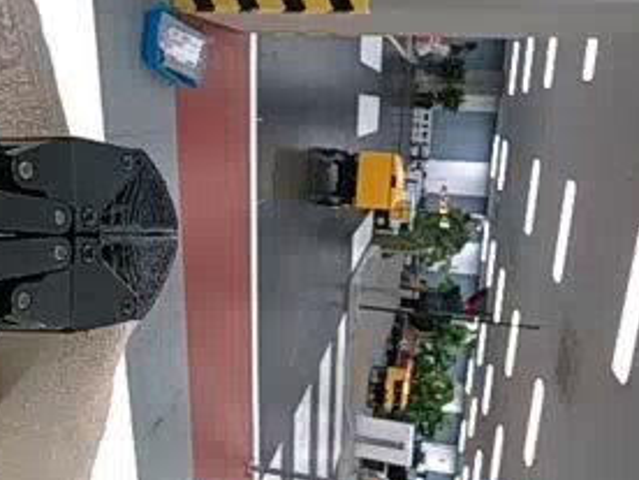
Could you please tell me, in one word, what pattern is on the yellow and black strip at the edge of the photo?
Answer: Stripes
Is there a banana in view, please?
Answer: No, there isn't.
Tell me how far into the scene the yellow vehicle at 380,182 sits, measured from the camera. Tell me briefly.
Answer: Approximately 4.70 m.
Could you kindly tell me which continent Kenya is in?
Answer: Kenya is in Africa.
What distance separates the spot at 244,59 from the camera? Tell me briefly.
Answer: Looks like 2.79 m.
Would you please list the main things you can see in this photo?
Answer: I can see a black gripper, yellow vehicles, a blue object with clear wrapping, green trees and a mat printed with roads.
